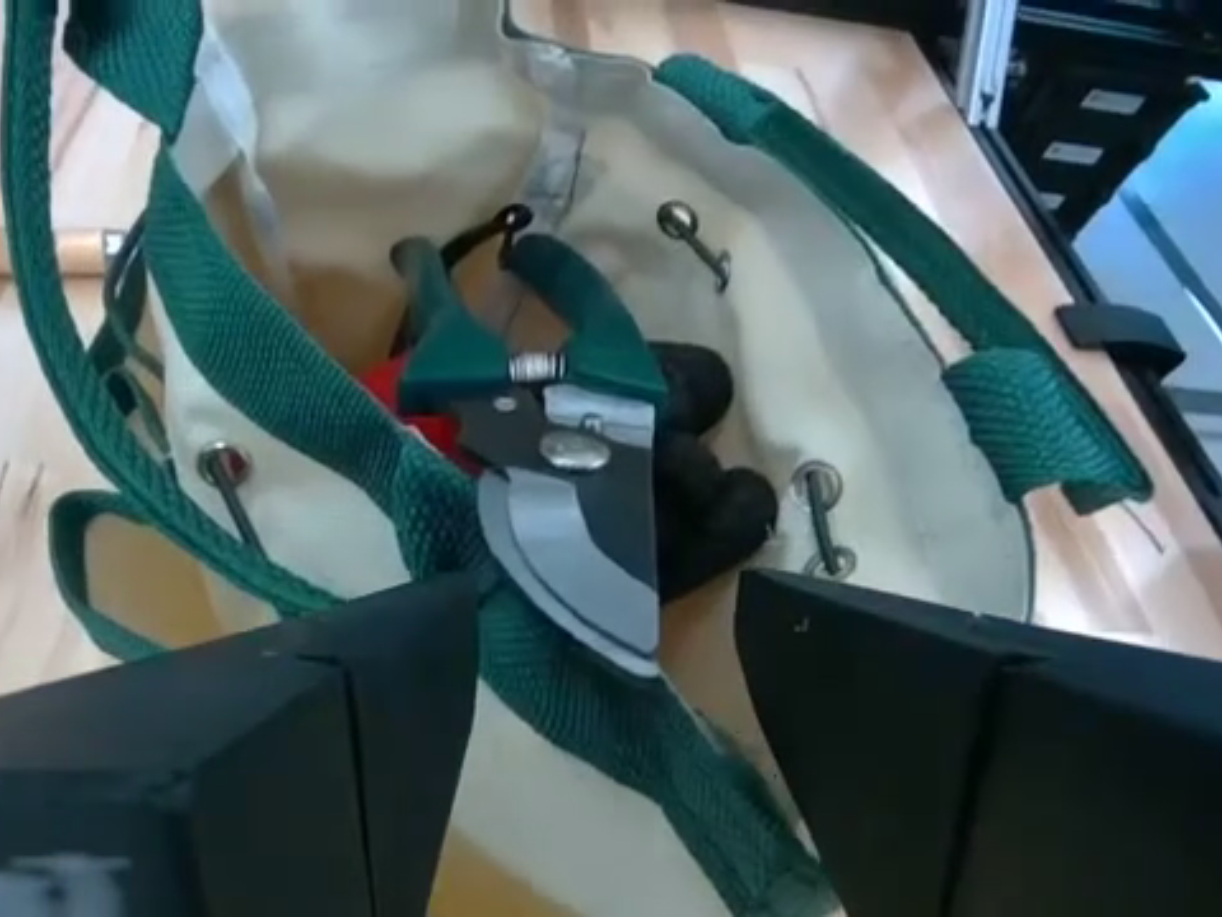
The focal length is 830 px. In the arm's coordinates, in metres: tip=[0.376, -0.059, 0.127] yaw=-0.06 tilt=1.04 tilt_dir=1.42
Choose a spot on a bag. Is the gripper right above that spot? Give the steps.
Bag: pixel (365, 118)
Spot straight below the gripper: (613, 610)
Error right in the image ≈ -0.051 m
Error up in the image ≈ 0.142 m
Image right, in the arm's axes = (cos(yaw), sin(yaw)) = (cos(-0.06), sin(-0.06)) = (0.998, -0.060)
Image up, in the arm's axes = (-sin(yaw), cos(yaw)) = (0.060, 0.998)
Move = error right * image right + error up * image up = -0.051 * (0.998, -0.060) + 0.142 * (0.060, 0.998) = (-0.042, 0.145) m
New position = tip + move = (0.376, -0.059) + (-0.042, 0.145) = (0.334, 0.086) m
Length of the move = sqrt((-0.042)^2 + 0.145^2) = 0.151 m
Lined up (within 0.02 m)? 0.151 >= 0.02, so no
